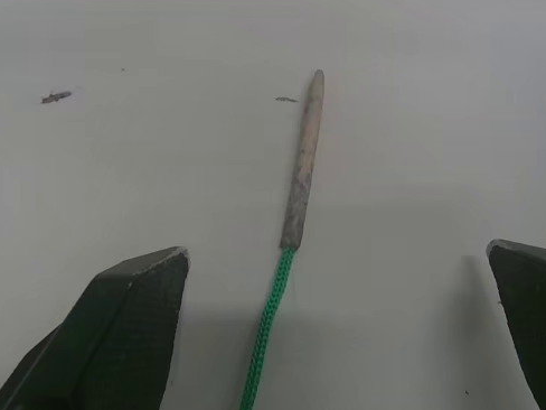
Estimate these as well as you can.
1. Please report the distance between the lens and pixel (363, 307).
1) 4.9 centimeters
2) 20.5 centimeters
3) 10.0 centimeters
3
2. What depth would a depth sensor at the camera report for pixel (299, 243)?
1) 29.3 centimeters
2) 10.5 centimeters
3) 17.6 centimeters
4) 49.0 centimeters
2
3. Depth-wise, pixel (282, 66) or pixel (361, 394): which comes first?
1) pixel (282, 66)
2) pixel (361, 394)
2
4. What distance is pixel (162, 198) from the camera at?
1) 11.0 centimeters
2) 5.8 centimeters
1
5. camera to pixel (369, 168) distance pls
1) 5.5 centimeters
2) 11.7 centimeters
2
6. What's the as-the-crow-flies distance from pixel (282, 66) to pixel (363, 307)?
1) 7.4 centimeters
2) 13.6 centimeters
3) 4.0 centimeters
1
